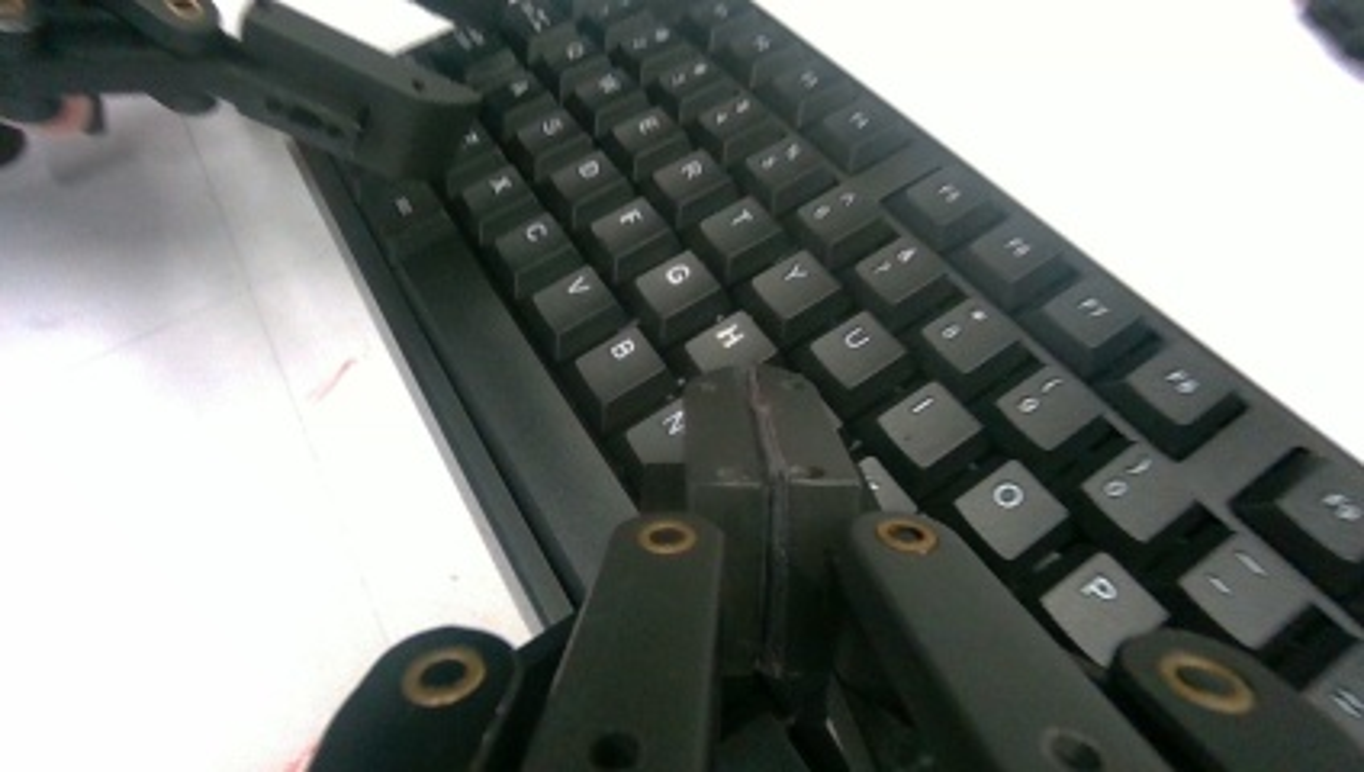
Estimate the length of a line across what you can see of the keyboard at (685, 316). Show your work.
Actual size ≈ 18.7 cm
Opposite edges: (358, 266), (1286, 409)
Size in pixels = √((1286 - 358)² + (409 - 266)²) = 939 px
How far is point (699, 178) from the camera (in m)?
0.16
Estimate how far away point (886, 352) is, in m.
0.13
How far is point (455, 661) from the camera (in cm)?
5.8
